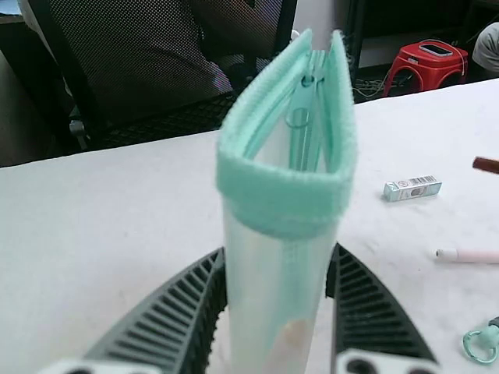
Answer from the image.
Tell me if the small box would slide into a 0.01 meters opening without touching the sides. no
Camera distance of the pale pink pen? approximately 0.307 meters
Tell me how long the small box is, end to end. approximately 0.060 meters
